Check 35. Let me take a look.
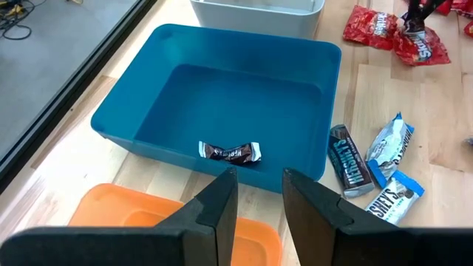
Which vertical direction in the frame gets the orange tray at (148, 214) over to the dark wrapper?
up
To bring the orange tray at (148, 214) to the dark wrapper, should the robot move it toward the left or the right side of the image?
right
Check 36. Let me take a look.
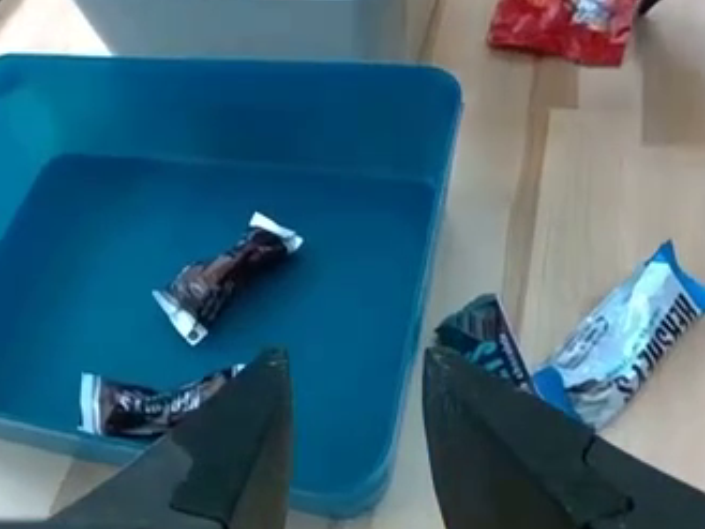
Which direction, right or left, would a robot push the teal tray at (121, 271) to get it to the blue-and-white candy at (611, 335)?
right
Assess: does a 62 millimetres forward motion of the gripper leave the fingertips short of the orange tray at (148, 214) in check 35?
yes
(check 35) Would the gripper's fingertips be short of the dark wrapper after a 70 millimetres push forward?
yes
